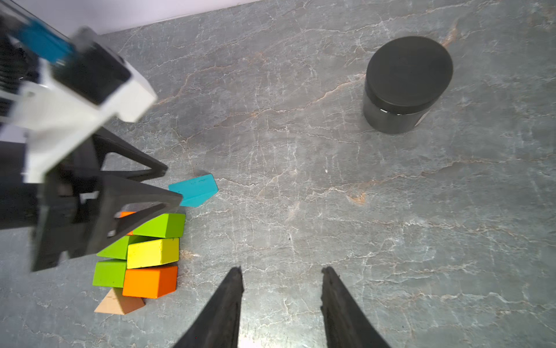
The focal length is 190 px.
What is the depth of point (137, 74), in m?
0.125
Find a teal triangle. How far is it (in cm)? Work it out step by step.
Position in the image: (195, 189)
Endpoints: (190, 179), (198, 206)
Size in pixels = √((198 − 190)² + (206 − 179)²) = 28 px
True size ≈ 3.2 cm
Depth = focal length × true size ÷ size in pixels = 190 × 3.2 ÷ 28 = 21.7 cm
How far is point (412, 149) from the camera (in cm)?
21.6
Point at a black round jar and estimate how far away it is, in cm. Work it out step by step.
Position in the image: (406, 84)
Endpoints: (371, 57), (432, 105)
Size in pixels = √((432 − 371)² + (105 − 57)²) = 78 px
True size ≈ 7.0 cm
Depth = focal length × true size ÷ size in pixels = 190 × 7.0 ÷ 78 = 17.1 cm
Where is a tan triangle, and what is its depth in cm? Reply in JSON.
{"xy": [119, 302], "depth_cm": 25.2}
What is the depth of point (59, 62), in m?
0.104
